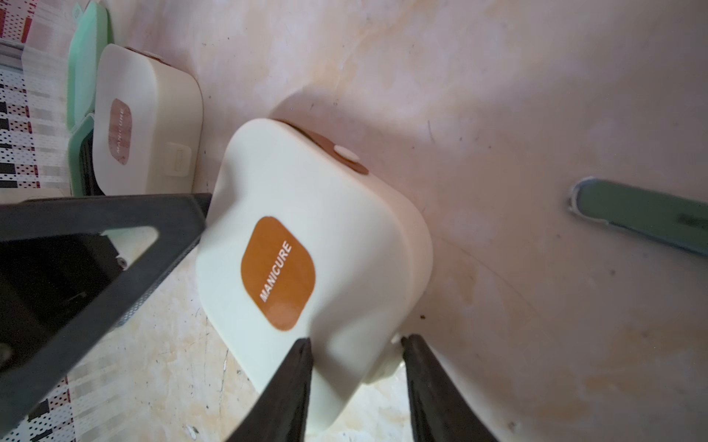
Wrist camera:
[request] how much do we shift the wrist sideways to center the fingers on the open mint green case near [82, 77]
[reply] The lateral move that lines the hand up with the open mint green case near [82, 77] is 31.3 centimetres left.
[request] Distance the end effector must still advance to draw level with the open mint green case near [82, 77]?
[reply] Along where the gripper points, the separation between its tips and the open mint green case near [82, 77] is 25.4 centimetres.
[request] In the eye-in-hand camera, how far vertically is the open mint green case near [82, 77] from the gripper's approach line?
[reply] Relative to where the jaws point in the wrist view, the open mint green case near [82, 77] is 9.6 centimetres up.
